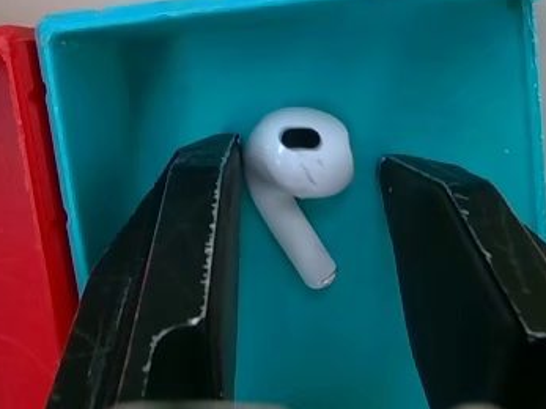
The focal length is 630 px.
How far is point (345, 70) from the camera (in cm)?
10.2
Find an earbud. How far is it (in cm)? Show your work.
Location: (298, 162)
Opposite edges: (298, 107), (298, 276)
Span in pixels = 276 - 107 = 169 px
Physical span ~ 2.8 cm
Depth = focal length * physical span / span in pixels = 630 * 2.8 / 169 = 10.4 cm
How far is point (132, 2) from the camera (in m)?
0.104
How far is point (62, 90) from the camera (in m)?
0.079
